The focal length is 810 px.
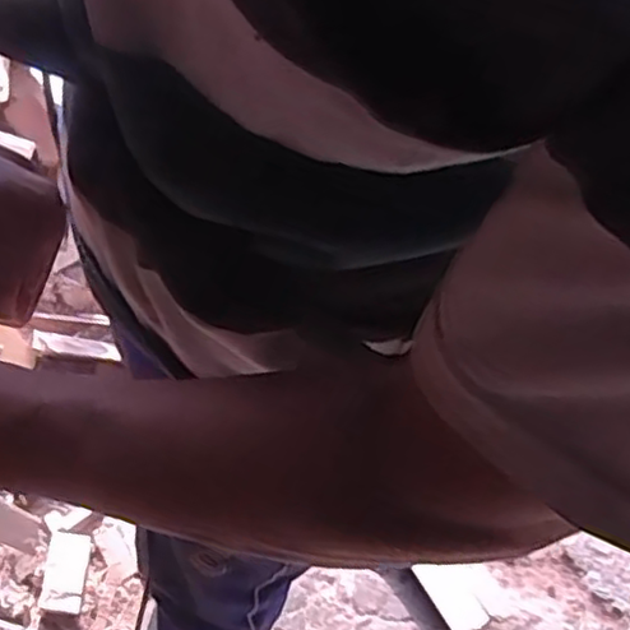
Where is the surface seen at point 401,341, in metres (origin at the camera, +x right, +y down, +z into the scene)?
(0.040, 0.014, 0.409)

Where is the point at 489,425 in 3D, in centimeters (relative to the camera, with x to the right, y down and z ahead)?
(4.5, 3.0, 22.5)

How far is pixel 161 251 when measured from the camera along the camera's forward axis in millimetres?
393

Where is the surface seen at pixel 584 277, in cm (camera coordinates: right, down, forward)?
(5.6, -0.7, 19.0)

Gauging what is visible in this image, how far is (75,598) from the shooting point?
1.054 m

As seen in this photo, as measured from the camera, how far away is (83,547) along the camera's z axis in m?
1.106

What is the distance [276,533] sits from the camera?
29.4 cm

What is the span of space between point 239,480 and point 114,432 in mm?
60

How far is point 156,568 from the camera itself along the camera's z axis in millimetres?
718

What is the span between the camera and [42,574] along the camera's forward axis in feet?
3.527

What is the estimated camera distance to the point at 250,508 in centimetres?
30.5

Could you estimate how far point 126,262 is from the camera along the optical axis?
420mm

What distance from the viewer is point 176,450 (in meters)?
0.327
